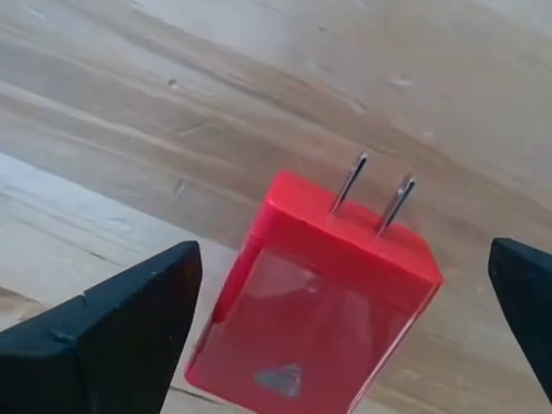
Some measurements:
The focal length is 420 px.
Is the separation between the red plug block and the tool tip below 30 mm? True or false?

True.

